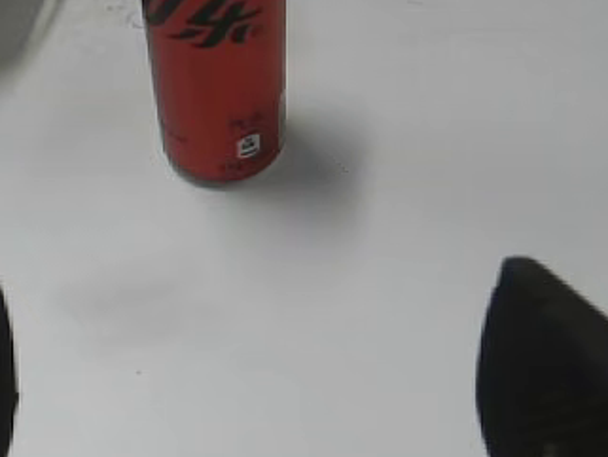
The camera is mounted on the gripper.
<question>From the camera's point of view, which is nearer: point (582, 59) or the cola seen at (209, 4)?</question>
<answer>the cola seen at (209, 4)</answer>
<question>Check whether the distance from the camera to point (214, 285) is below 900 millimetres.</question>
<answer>yes</answer>
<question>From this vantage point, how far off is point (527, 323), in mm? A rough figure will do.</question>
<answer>approx. 107 millimetres</answer>
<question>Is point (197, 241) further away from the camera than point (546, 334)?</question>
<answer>yes</answer>
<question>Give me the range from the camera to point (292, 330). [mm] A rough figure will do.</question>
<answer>approx. 378 millimetres</answer>
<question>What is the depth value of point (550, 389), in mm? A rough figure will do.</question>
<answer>approx. 103 millimetres</answer>
